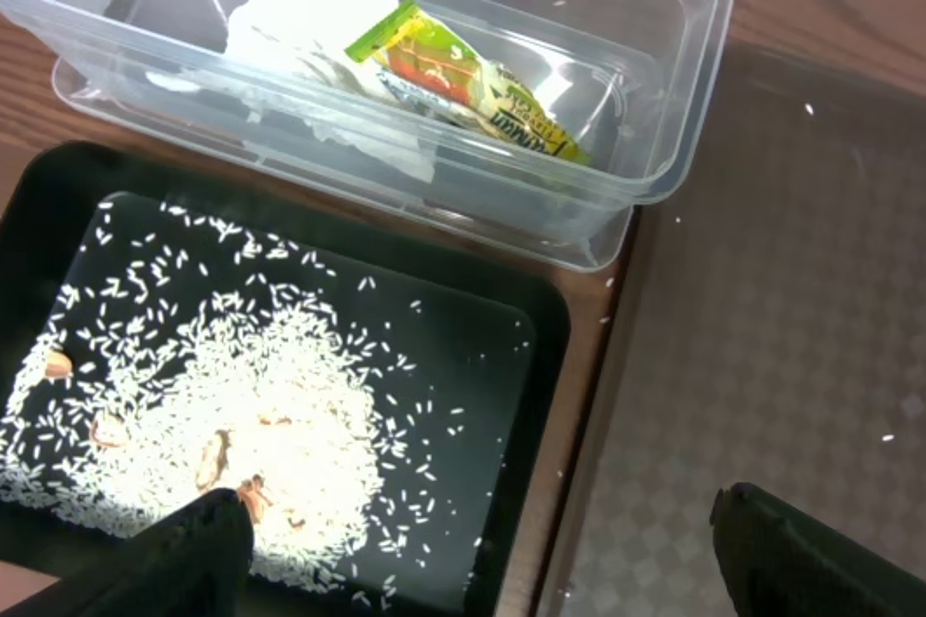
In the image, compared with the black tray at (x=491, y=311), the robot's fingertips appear lower.
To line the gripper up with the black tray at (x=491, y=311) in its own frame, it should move 0.8 cm to the right and 6.2 cm down.
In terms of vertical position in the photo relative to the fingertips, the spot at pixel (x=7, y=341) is further up.
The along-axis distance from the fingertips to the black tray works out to 20.7 cm.
